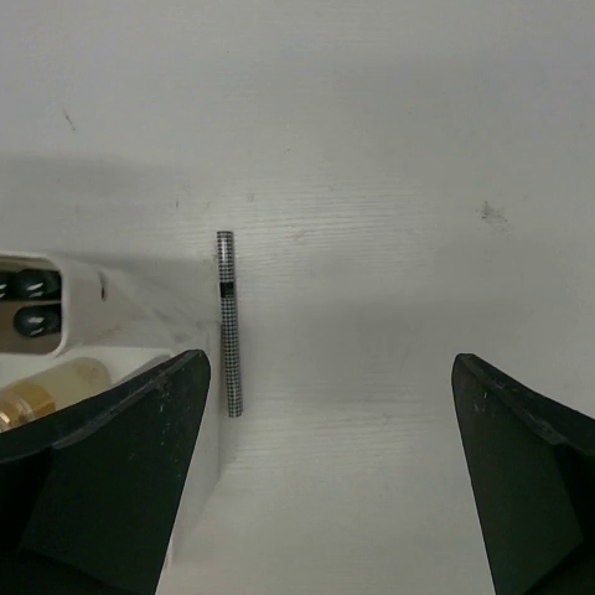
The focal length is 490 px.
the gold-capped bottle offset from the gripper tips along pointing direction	0.042 m.
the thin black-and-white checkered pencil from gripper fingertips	0.200 m.
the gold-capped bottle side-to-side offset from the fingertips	0.165 m to the left.
